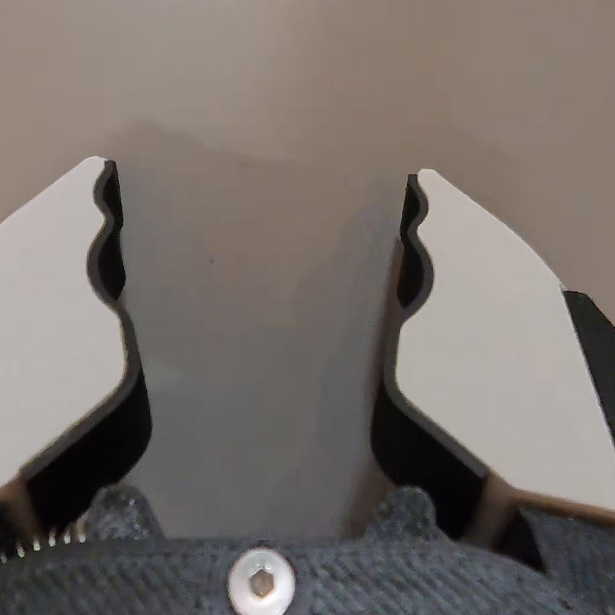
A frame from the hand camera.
farther from camera (point (320, 430) vs point (15, 456)): point (320, 430)
greater camera distance (point (202, 187), point (486, 605)): point (202, 187)
point (274, 337) observed depth: 0.146 m
distance from camera to point (375, 7): 0.154 m
lens-to-point (212, 354) distance: 0.142 m
measured distance point (320, 430) to point (486, 605): 0.094 m
point (15, 456) to point (212, 354) straight line: 0.077 m
